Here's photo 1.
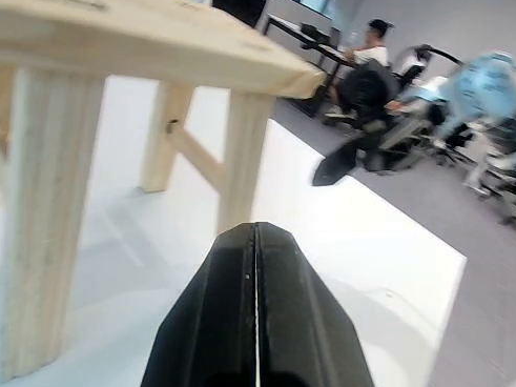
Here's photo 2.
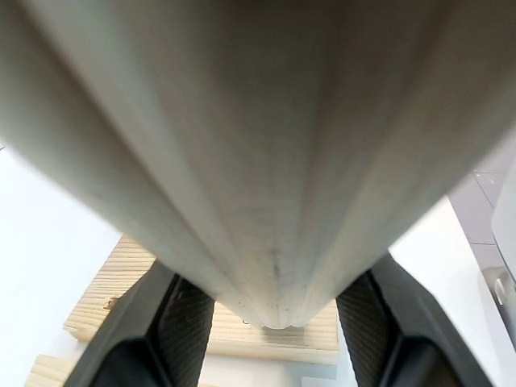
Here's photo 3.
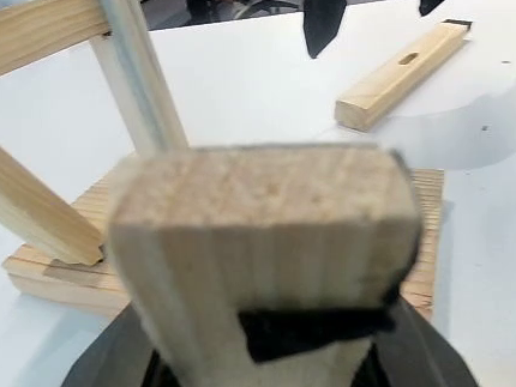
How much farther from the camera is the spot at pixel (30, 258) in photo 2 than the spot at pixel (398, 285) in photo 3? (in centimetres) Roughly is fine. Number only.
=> 26
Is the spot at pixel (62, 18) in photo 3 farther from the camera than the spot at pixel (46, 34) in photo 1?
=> yes
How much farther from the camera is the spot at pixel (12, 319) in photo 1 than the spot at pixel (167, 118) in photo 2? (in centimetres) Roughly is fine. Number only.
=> 15
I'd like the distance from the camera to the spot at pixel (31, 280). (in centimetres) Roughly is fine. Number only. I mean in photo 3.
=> 20
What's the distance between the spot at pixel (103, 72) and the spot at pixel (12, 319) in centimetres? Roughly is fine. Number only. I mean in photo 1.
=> 16
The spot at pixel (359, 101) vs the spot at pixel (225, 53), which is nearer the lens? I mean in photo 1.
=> spot at pixel (225, 53)
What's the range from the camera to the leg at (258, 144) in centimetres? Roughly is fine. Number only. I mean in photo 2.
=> 4
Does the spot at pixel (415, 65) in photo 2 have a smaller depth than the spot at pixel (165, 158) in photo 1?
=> yes
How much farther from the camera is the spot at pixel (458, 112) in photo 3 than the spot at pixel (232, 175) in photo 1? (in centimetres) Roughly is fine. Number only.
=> 4
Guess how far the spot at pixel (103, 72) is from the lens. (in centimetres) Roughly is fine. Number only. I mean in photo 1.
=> 15
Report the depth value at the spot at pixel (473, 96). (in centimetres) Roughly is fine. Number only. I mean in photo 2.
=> 3
